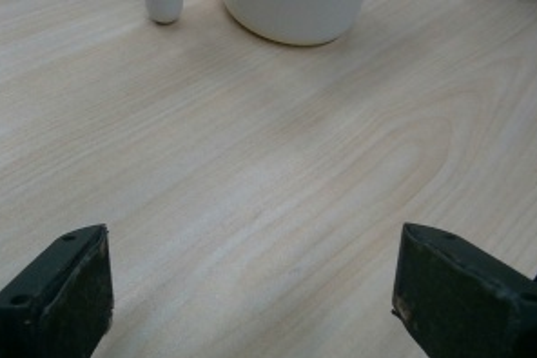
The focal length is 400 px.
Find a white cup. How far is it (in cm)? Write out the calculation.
Location: (294, 22)
Edges: (240, 22), (352, 22)
Apparent size = 352 - 240 = 112 px
Real size ≈ 5.4 cm
Depth = focal length × real size / apparent size = 400 × 5.4 / 112 = 19.3 cm
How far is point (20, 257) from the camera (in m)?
0.122
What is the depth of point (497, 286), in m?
0.066
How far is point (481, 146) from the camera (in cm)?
17.4
